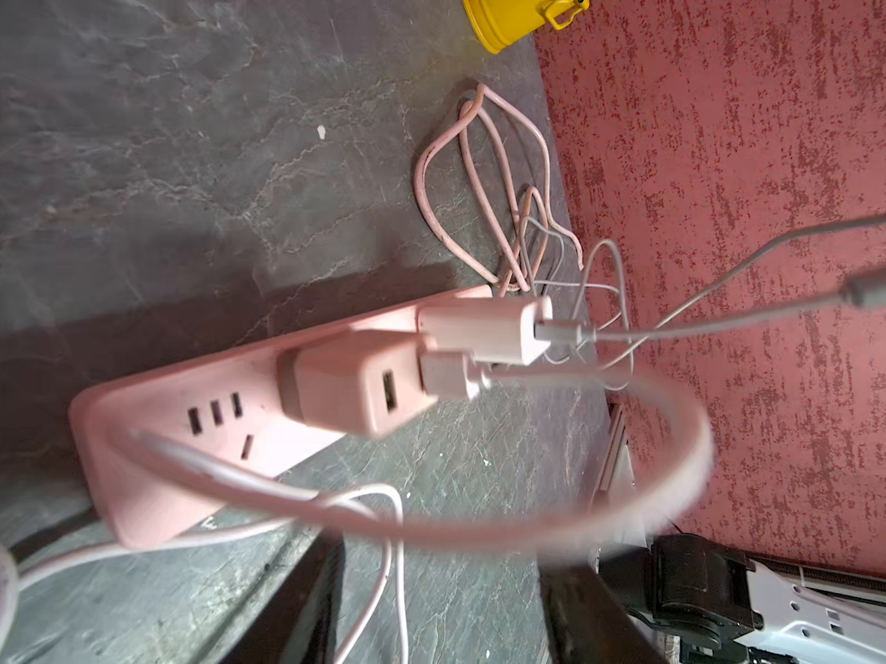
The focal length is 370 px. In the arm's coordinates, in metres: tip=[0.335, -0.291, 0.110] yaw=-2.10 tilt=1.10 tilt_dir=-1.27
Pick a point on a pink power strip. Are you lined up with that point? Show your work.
Pink power strip: at (206, 402)
Going straight down, the gripper lands at: (248, 500)
Offset right in the image ≈ -0.032 m
Offset up in the image ≈ 0.033 m
Image right, in the arm's axes = (cos(yaw), sin(yaw)) = (cos(-2.10), sin(-2.10)) = (-0.505, -0.863)
Image up, in the arm's axes = (-sin(yaw), cos(yaw)) = (0.863, -0.505)
Move = offset right × image right + offset up × image up = -0.032 × (-0.505, -0.863) + 0.033 × (0.863, -0.505) = (0.045, 0.011) m
Target = tip + move = (0.335, -0.291) + (0.045, 0.011) = (0.380, -0.280) m
Length of the move = √(0.045² + 0.011²) = 0.046 m
Lined up (within 0.02 m)? 0.046 ≥ 0.02, so no
